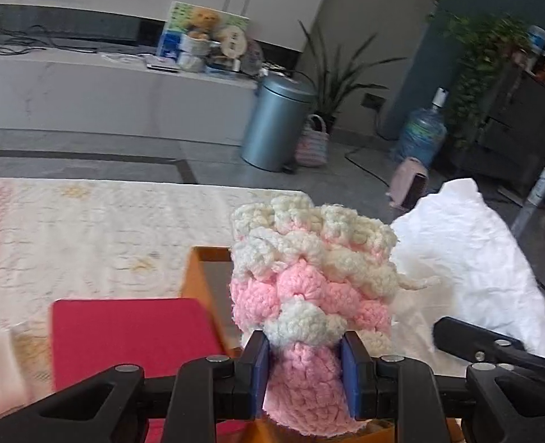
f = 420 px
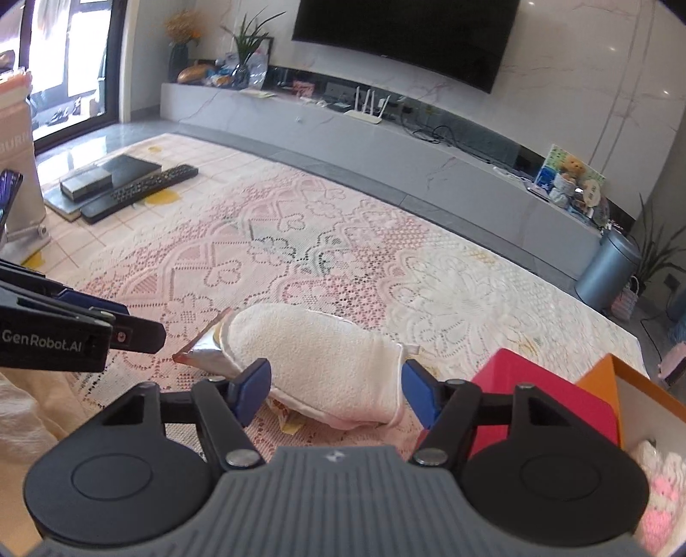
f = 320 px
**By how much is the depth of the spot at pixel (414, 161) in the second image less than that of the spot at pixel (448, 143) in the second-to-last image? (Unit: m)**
1.10 meters

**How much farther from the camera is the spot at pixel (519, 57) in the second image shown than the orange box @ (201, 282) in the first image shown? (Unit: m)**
0.82 meters

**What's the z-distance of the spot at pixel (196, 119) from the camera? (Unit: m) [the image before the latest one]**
1.80 meters

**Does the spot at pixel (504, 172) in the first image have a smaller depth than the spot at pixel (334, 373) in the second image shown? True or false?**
false

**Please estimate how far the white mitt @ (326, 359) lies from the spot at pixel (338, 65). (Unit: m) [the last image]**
1.93 meters

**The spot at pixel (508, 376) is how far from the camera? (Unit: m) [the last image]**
0.16 meters

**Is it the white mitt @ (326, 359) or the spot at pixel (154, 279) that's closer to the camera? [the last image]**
the white mitt @ (326, 359)

